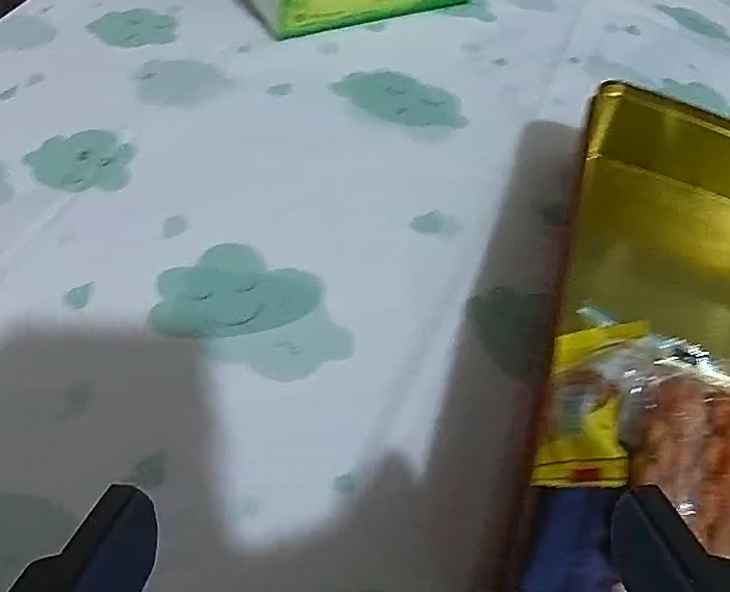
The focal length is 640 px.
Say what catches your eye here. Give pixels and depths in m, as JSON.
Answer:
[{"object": "yellow packet", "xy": [584, 413], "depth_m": 0.172}, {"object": "cloud-print tablecloth", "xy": [136, 256], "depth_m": 0.258}]

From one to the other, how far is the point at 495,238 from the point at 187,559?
0.578ft

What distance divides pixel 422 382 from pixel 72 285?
14.8cm

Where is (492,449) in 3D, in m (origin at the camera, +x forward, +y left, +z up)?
(0.212, -0.043, -0.053)

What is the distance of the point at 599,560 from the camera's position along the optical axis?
171 mm

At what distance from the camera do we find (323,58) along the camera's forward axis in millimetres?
346

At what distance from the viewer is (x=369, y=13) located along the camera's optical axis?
36.2 cm

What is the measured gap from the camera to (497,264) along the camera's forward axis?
26.1 centimetres

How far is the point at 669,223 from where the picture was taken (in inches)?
10.96

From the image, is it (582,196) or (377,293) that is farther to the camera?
(377,293)

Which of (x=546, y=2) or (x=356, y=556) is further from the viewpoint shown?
(x=546, y=2)

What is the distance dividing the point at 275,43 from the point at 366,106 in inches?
3.21

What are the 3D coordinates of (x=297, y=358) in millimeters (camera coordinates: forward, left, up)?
(232, 25, -23)

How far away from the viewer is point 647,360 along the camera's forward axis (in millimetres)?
201

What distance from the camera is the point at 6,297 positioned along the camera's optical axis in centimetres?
24.3

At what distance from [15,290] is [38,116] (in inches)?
4.94

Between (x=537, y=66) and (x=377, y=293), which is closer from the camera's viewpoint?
(x=377, y=293)

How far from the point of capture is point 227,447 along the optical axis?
0.689 feet
